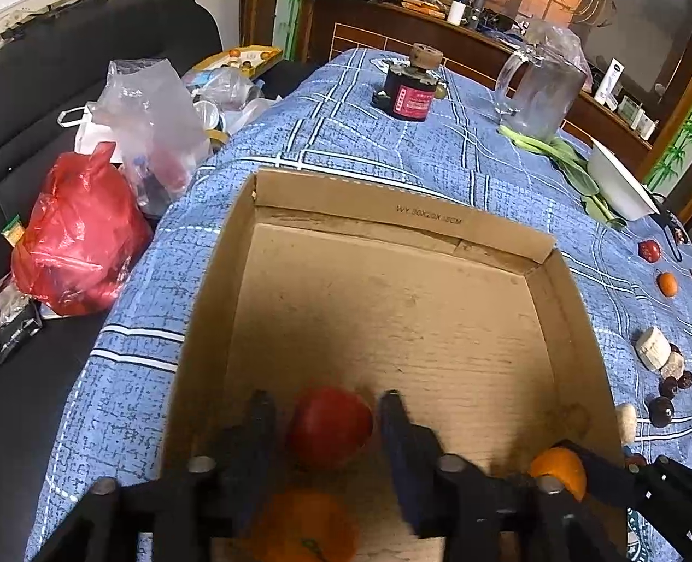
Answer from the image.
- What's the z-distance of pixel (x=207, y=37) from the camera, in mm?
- ~838 millimetres
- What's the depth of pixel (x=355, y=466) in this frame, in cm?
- ~12 centimetres
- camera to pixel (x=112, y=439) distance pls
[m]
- ~0.10 metres
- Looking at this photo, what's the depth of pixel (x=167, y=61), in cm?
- ~52 centimetres
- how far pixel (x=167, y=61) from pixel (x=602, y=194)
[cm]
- ~82 centimetres
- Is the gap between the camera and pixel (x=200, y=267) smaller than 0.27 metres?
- yes
